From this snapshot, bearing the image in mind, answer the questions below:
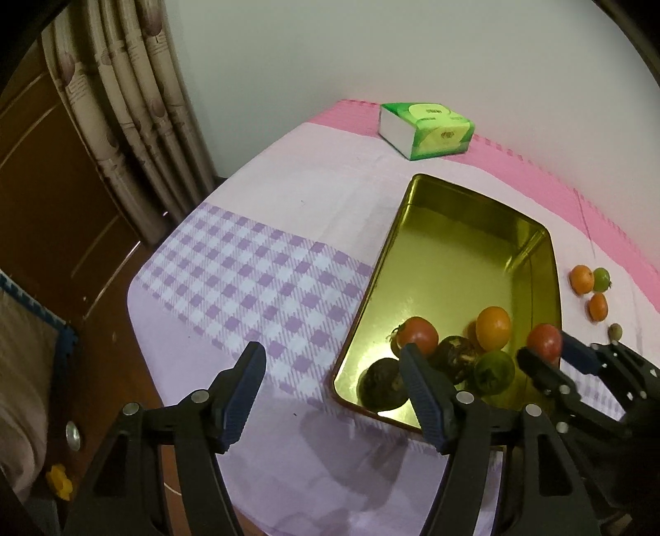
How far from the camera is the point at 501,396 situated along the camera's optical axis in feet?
0.558

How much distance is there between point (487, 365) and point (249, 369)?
172 mm

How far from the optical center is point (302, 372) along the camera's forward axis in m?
0.193

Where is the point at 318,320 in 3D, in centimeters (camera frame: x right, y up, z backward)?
(-1.1, -3.6, -21.5)

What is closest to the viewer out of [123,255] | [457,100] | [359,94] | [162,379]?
[162,379]

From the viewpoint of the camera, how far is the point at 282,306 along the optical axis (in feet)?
0.732

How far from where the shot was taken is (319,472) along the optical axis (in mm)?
152

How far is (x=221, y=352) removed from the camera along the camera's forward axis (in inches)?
7.97

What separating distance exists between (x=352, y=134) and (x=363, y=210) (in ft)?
0.633

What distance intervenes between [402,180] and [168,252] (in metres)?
0.314

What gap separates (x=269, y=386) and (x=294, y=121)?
679 mm

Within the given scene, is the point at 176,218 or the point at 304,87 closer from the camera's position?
the point at 304,87

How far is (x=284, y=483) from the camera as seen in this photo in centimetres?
14.6

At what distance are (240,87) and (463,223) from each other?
733mm

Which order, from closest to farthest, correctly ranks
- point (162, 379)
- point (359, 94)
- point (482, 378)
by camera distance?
point (482, 378) < point (162, 379) < point (359, 94)

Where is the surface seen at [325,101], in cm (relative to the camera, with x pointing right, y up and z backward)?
(-1.4, 43.8, -51.8)

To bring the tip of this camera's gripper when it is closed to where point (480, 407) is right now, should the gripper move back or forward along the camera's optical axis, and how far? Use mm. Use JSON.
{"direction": "back", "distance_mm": 65}

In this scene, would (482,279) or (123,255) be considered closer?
(482,279)

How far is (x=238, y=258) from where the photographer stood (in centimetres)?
25.3

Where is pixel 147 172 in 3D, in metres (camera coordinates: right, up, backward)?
(-0.677, 0.389, -0.691)

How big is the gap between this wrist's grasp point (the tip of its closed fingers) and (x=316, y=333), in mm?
81

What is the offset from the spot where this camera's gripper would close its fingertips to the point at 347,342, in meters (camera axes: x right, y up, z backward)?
(0.011, -0.006, -0.027)

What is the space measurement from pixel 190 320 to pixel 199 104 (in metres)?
0.904

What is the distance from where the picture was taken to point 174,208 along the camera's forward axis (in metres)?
0.896

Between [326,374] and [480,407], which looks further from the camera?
[326,374]

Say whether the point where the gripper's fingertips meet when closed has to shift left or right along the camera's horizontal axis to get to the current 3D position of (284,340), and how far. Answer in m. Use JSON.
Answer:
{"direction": "left", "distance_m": 0.039}

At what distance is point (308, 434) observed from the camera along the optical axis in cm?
16.8
